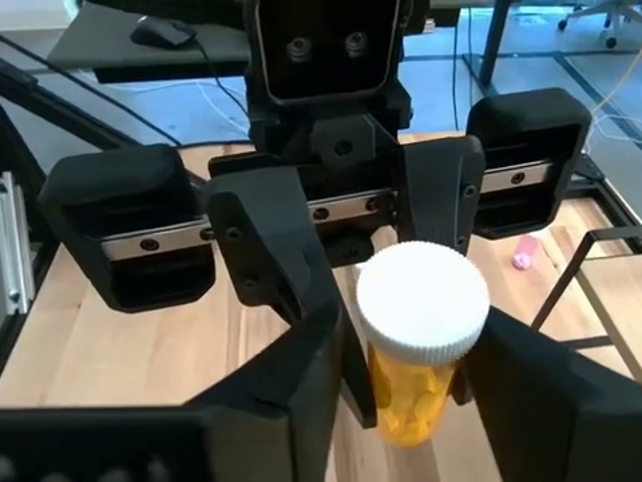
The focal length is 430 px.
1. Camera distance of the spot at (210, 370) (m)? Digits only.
0.440
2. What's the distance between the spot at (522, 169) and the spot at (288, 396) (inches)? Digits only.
5.5
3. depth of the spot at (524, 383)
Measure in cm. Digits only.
6.8
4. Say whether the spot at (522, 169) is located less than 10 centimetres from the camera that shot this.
No
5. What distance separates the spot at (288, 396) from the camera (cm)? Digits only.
6.1
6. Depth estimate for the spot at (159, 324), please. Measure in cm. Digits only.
47.8
